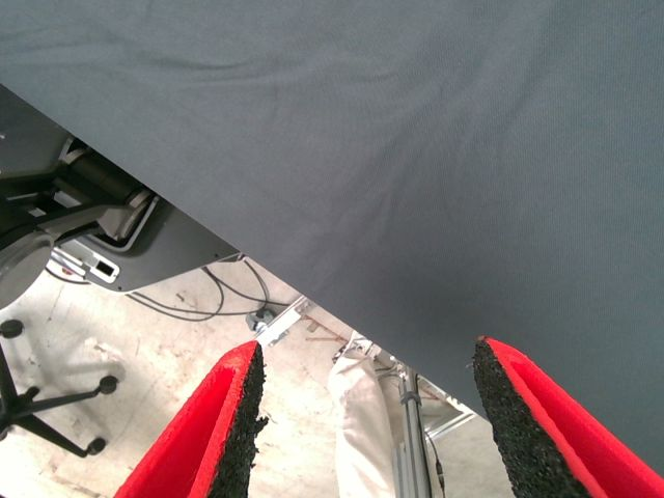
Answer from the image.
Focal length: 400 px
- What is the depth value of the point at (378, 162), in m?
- 0.230 meters
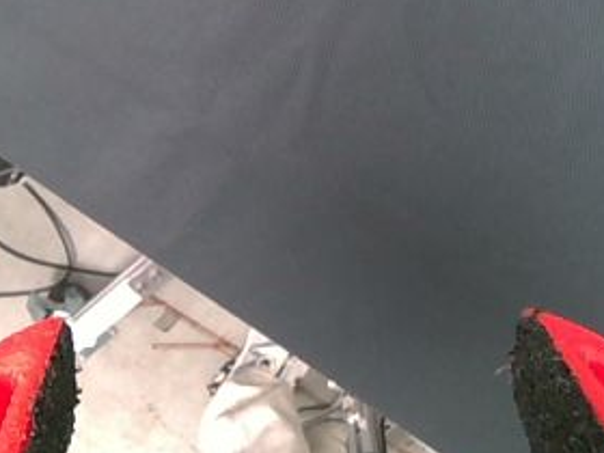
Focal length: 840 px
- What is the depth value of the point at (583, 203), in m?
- 0.276 meters
